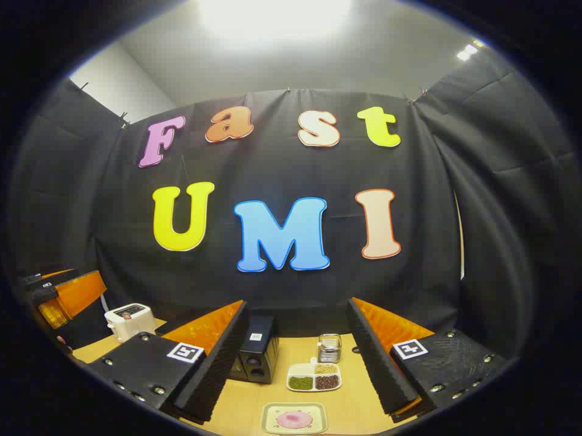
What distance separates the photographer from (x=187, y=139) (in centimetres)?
78.8

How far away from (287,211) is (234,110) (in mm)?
669

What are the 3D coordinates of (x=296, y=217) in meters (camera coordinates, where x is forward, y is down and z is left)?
(0.723, -0.004, -0.021)

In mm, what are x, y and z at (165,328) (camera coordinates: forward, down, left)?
(380, 353, 361)

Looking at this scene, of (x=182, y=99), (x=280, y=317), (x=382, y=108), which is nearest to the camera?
(x=280, y=317)

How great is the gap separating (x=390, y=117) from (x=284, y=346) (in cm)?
134.4

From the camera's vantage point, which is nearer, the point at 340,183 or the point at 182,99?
the point at 340,183

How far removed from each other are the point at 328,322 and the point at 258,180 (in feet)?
2.30

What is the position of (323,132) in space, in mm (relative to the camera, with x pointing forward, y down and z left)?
(814, -451, -148)

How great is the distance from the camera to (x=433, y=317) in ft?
2.03

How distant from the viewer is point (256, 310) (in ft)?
2.17

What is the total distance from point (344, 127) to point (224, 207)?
689 millimetres

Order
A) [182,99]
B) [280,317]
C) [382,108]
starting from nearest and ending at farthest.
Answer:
[280,317]
[382,108]
[182,99]

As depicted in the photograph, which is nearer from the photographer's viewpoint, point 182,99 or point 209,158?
point 209,158

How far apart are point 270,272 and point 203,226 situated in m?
0.33

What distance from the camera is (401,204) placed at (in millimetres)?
742

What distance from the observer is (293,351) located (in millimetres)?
551

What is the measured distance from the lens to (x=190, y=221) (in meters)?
0.71

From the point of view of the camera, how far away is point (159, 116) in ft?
2.72

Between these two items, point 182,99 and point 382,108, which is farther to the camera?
point 182,99

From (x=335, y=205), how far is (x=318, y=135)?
1.242 ft

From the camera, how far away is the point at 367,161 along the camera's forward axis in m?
0.78

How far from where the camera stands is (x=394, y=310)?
0.66 metres
